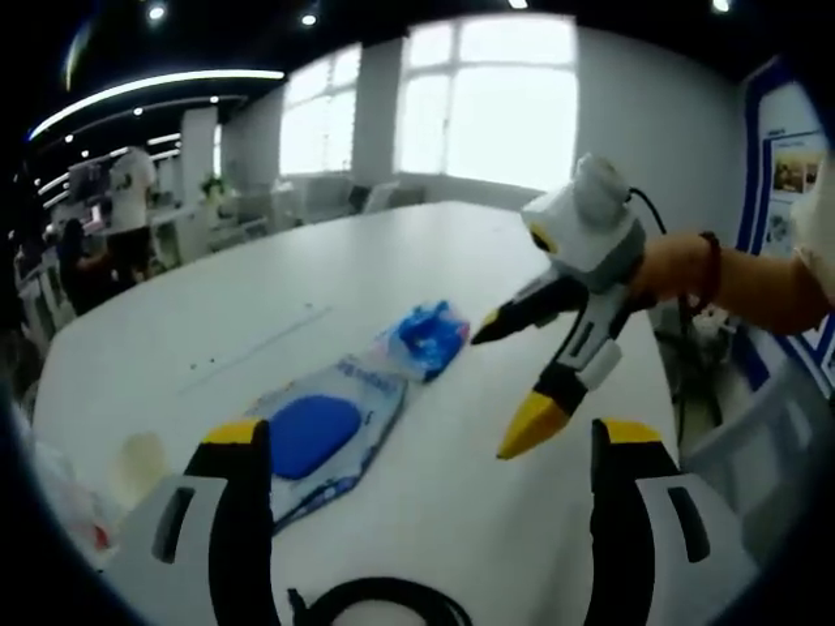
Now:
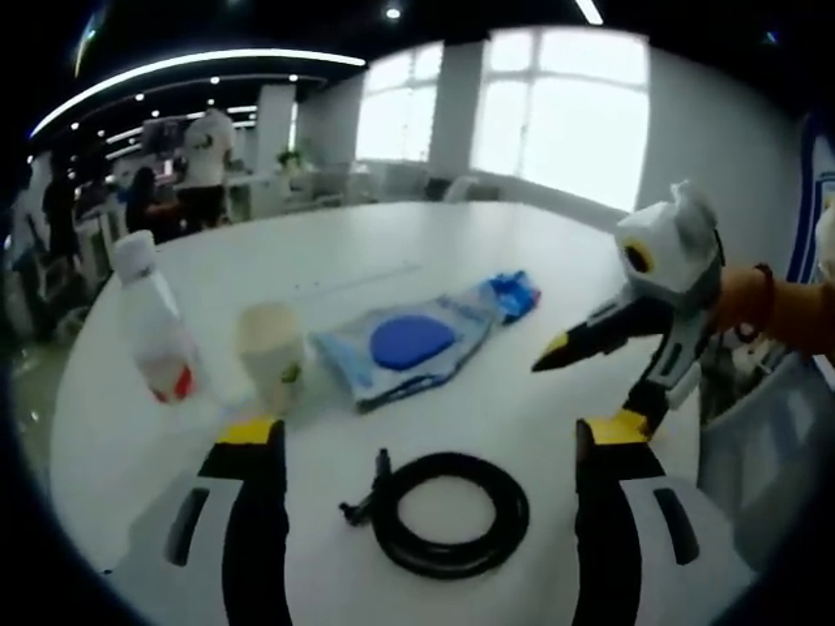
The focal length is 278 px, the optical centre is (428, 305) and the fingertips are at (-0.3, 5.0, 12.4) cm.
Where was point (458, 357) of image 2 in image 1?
[365, 452]
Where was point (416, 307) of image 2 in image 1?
[316, 380]
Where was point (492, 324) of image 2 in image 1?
[407, 388]
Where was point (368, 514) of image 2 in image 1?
out of view
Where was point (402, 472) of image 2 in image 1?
[320, 603]
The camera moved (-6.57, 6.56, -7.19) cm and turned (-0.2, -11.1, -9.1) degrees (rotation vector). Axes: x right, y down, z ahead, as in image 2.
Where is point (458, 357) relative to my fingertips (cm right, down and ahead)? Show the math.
Match in image 1: (365, 452)
Lens distortion: too large to triangulate
Estimated depth: about 30.4 cm
Right of the camera = (x - centre x) * depth / focal length = (458 - 428) * 30.4 / 278 = 3.3 cm
Down from the camera = (y - centre y) * depth / focal length = (357 - 305) * 30.4 / 278 = 5.7 cm
Offset = (right, down, depth) - fingertips = (3.3, 5.7, 30.4) - (-0.3, 5.0, 12.4) = (3.6, 0.7, 18.0) cm
Between the fingers? no
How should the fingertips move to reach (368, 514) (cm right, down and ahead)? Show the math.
Match in image 1: out of view, so can't triangulate
Estimated depth: about 14.3 cm
Right of the camera: about -4.0 cm
Down from the camera: about 13.9 cm
Offset = (right, down, depth) - fingertips = (-4.0, 13.9, 14.3) - (-0.3, 5.0, 12.4) = (-3.7, 8.9, 1.9) cm
Between the fingers? no
